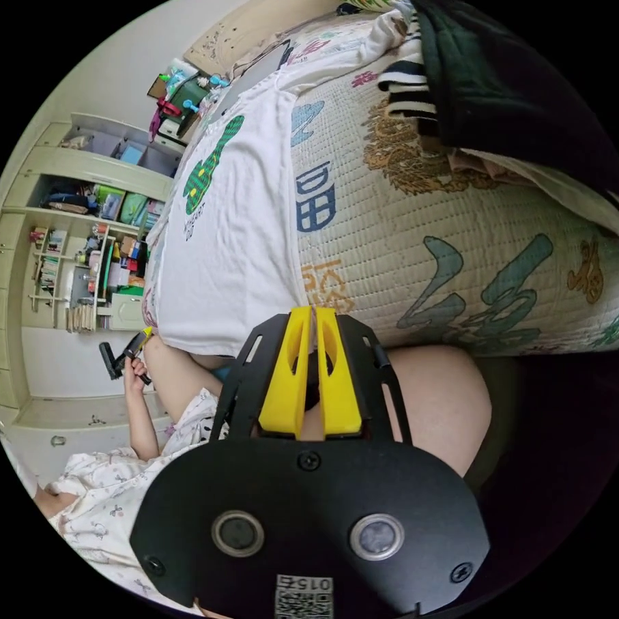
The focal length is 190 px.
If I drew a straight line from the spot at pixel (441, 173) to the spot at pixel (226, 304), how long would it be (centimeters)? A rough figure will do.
Roughly 33 centimeters
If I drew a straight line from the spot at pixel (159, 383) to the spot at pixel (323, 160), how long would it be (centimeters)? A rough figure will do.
Roughly 79 centimeters
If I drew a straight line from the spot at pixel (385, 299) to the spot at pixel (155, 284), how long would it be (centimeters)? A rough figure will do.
Roughly 98 centimeters
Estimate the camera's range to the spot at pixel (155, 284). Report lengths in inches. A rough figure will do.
Roughly 29 inches
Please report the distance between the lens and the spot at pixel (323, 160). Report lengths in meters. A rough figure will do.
Roughly 0.21 meters
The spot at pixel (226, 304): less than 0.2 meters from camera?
No
